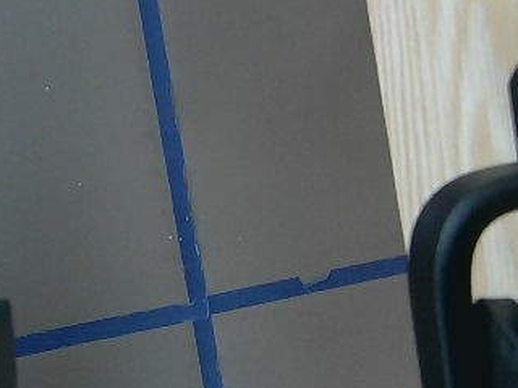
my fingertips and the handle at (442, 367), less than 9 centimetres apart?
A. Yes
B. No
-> A
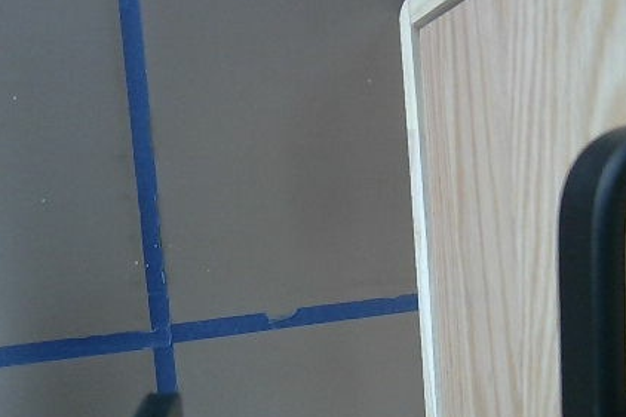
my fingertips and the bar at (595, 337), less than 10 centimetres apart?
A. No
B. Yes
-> B
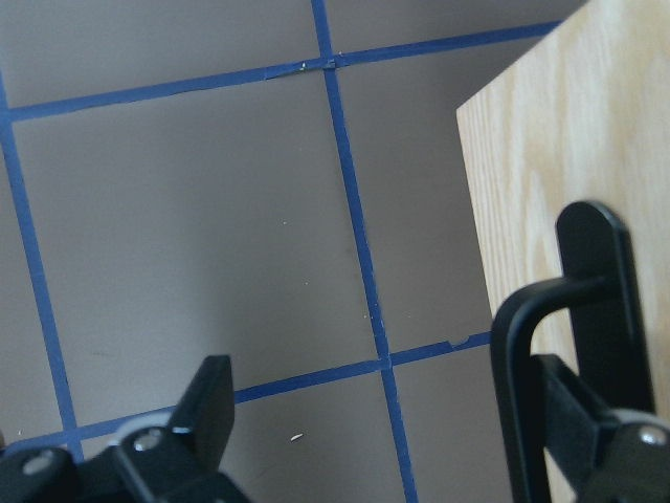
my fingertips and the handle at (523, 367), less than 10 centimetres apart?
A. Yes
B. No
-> A
